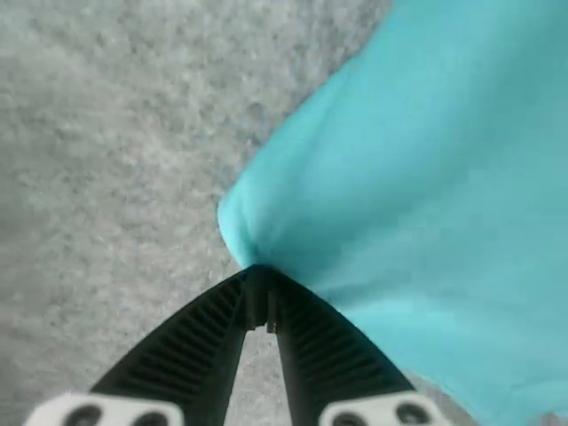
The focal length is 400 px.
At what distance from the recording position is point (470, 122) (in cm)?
10.3

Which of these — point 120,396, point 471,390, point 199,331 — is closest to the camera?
point 120,396

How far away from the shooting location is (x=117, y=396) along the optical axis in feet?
0.257

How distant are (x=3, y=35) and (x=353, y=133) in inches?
3.48

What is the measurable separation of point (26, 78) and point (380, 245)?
106 mm

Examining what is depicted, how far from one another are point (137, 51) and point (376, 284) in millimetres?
97

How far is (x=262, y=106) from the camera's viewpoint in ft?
0.338

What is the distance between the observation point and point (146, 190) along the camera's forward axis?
12.1 centimetres

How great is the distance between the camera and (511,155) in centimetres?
10.8

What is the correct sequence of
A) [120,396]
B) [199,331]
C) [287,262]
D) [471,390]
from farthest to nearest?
1. [471,390]
2. [287,262]
3. [199,331]
4. [120,396]

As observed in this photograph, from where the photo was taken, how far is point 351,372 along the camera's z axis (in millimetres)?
87

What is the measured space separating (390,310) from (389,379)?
0.057 meters

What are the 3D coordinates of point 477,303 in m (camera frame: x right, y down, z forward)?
(0.062, 0.030, 0.135)

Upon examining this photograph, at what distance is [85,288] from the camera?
0.150 meters

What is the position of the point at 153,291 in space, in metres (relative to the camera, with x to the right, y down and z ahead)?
(-0.052, 0.029, 0.149)

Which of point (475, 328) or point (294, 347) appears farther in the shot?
point (475, 328)

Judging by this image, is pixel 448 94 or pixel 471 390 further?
pixel 471 390

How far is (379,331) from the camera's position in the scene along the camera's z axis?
14.7 centimetres

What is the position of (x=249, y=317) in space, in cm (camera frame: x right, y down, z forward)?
(-1.3, 3.0, 11.8)

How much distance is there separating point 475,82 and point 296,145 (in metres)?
0.046

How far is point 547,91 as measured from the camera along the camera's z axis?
0.321ft

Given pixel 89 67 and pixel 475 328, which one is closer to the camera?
pixel 89 67

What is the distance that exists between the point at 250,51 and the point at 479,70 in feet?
0.179
